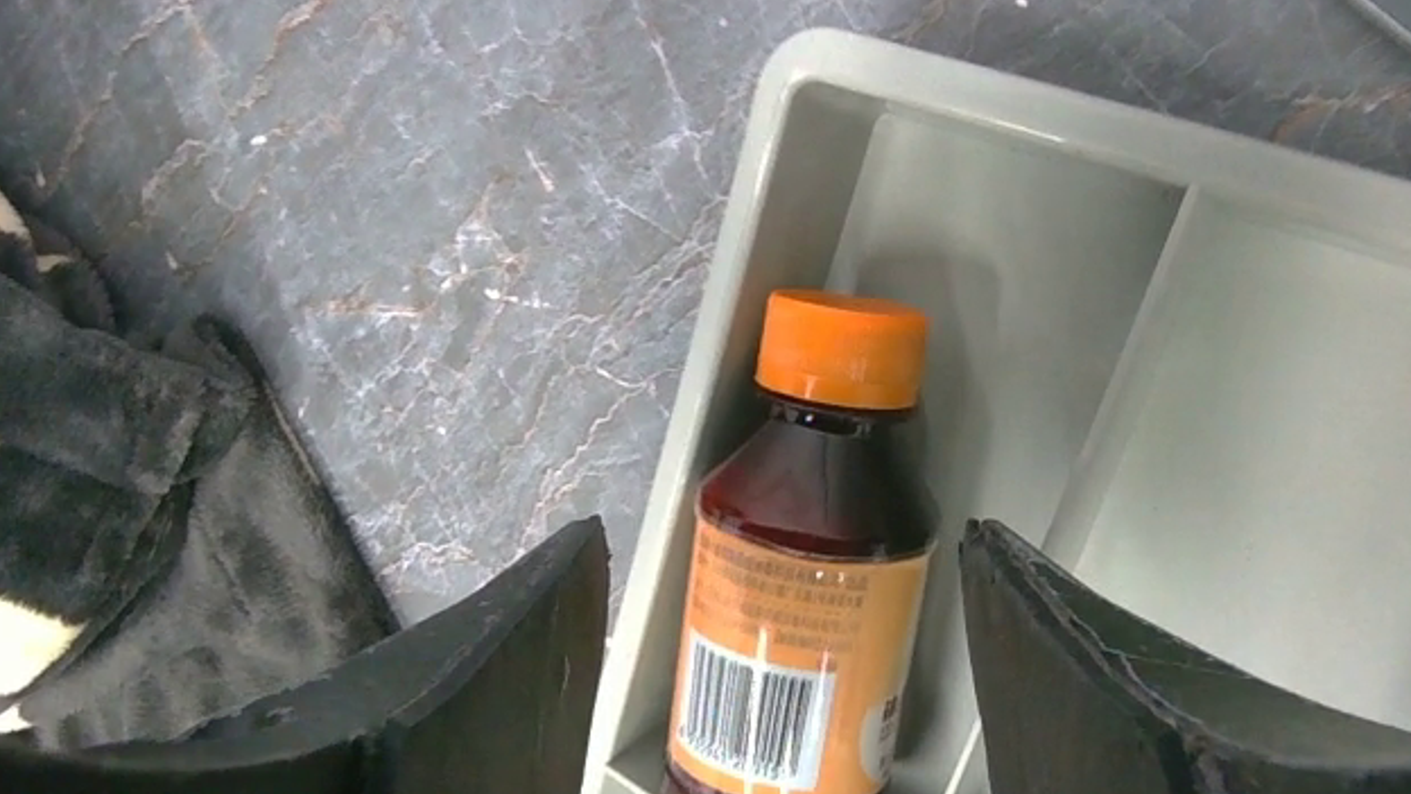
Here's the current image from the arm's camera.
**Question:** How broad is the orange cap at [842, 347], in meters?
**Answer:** 0.02 m.

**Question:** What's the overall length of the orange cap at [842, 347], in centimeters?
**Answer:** 3 cm.

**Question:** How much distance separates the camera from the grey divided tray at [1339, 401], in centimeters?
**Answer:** 16 cm.

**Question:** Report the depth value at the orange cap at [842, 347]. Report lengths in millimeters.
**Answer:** 160 mm.

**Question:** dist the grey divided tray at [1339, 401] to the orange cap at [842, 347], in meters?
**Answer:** 0.08 m.

